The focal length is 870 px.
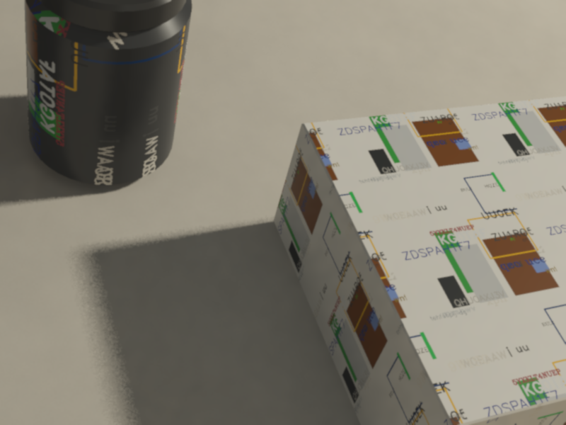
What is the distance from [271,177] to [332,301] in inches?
4.16

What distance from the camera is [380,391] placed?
0.37 metres

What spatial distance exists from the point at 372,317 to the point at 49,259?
161 millimetres

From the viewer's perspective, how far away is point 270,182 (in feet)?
1.58

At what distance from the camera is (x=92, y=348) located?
39.3 cm

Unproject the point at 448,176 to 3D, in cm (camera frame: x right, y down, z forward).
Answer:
(7.7, -1.7, 40.5)

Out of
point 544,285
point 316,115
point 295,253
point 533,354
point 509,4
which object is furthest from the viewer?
point 509,4

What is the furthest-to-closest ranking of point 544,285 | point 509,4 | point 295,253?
1. point 509,4
2. point 295,253
3. point 544,285

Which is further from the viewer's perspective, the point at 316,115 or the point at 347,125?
the point at 316,115

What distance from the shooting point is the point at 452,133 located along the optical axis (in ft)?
1.40

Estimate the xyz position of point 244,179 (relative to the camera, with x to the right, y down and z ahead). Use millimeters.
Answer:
(-21, -18, 480)

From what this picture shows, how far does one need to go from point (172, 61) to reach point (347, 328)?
0.15 metres

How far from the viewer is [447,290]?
0.36 m

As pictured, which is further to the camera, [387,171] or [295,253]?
[295,253]

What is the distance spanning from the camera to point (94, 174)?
443mm

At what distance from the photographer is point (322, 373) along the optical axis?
0.41 metres

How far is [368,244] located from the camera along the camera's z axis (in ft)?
1.21

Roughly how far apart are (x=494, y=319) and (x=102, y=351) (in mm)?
173

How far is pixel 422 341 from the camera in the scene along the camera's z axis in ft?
1.12

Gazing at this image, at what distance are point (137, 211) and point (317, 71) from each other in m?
0.17

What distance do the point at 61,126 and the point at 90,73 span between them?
4.1 centimetres

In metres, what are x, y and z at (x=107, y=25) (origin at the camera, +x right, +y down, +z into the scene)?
(-0.077, -0.081, 0.377)

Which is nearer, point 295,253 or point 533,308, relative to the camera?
point 533,308
